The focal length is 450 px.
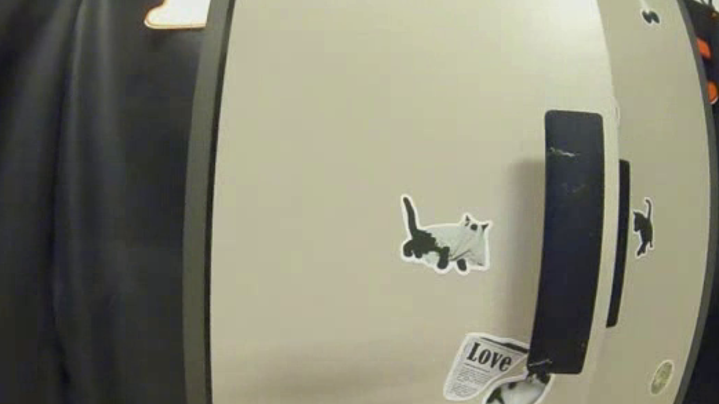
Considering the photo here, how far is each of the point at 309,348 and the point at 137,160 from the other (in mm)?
619

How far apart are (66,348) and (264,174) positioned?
0.705 metres

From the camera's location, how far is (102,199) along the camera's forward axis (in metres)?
0.694

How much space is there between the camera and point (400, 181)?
0.819ft

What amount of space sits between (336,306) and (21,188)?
0.659 metres

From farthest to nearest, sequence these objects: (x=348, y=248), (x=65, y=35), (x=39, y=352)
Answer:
(x=65, y=35) → (x=39, y=352) → (x=348, y=248)

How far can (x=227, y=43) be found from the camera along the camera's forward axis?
26.1 centimetres

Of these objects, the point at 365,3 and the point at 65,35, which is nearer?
the point at 365,3

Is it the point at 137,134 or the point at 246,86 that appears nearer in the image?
the point at 246,86

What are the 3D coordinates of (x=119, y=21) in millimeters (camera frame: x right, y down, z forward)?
(-472, -434, 732)

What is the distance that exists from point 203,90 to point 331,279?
15.7 cm

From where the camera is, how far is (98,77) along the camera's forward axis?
0.707m

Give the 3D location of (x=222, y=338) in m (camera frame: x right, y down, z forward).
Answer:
(-0.082, 0.093, 0.245)

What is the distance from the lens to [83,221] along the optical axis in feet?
2.243

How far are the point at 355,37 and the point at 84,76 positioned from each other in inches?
28.34

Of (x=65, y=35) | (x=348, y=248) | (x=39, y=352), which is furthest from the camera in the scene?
(x=65, y=35)

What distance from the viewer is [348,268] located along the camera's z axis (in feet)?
0.813

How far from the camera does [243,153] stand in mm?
253

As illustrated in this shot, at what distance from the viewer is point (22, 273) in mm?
571

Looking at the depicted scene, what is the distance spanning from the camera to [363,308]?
0.246m

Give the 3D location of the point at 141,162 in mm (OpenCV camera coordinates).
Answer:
(-383, -88, 712)

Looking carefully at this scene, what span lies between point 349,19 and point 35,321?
73.7 centimetres

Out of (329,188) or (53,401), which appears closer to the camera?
(329,188)
